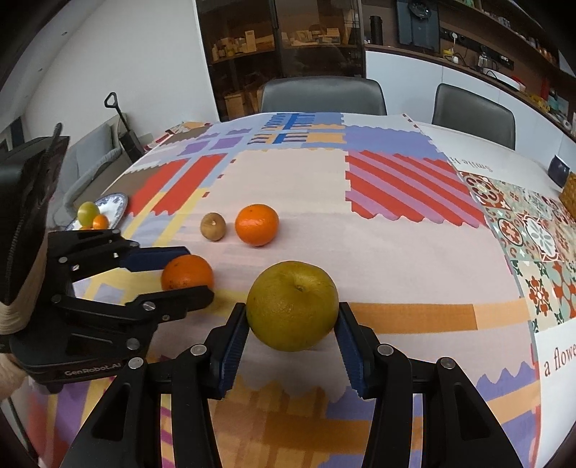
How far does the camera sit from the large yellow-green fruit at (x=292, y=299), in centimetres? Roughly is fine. about 9 cm
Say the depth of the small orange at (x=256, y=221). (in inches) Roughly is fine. about 7 in
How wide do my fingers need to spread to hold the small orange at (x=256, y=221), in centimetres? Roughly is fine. about 4 cm
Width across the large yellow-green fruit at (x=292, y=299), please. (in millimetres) about 43 mm
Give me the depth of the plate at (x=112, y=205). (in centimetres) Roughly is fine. about 31 cm
